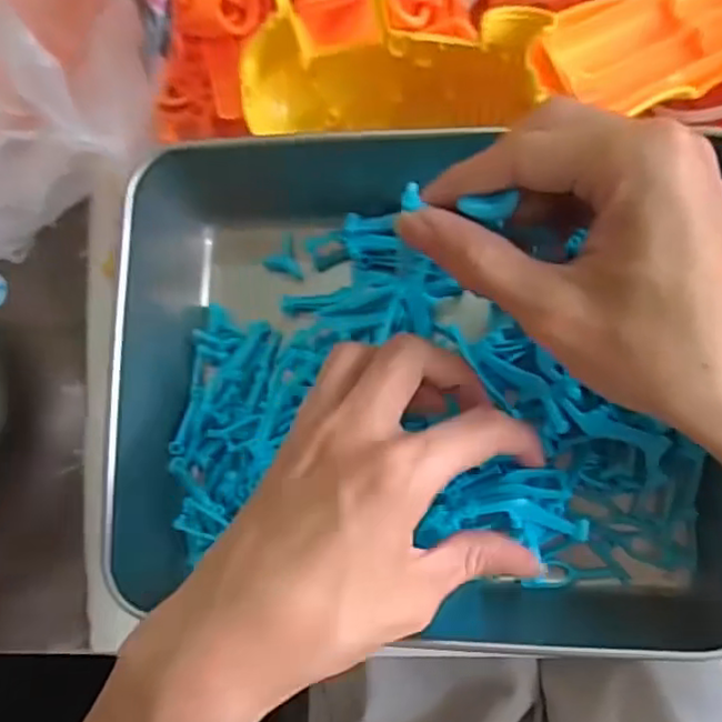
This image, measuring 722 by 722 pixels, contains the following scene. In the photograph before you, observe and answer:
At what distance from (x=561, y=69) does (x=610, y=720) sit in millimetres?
315

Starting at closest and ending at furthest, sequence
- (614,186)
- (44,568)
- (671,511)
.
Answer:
1. (614,186)
2. (671,511)
3. (44,568)

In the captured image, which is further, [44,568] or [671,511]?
[44,568]

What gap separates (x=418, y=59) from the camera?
0.29 metres

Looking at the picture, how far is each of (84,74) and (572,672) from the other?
0.38 meters

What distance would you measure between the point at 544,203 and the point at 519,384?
77mm

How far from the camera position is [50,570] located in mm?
358

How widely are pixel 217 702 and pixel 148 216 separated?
0.20m

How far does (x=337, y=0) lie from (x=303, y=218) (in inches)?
3.52

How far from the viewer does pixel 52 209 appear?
35.2 centimetres

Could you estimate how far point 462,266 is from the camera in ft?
0.73

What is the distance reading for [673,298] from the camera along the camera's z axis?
19.2 cm

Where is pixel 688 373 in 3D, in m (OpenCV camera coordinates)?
(0.095, 0.005, 0.193)

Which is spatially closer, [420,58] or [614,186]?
[614,186]

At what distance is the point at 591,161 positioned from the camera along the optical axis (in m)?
0.20

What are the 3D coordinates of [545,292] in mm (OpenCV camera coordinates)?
(56, -19, 208)

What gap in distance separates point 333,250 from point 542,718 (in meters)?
0.29

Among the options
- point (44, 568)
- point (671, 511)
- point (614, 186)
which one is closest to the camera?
point (614, 186)

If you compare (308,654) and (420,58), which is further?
(420,58)

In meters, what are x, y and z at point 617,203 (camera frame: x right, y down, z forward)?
(0.074, -0.043, 0.199)

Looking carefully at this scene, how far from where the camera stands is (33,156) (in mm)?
335

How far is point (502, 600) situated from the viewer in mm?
290

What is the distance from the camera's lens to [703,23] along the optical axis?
0.26m
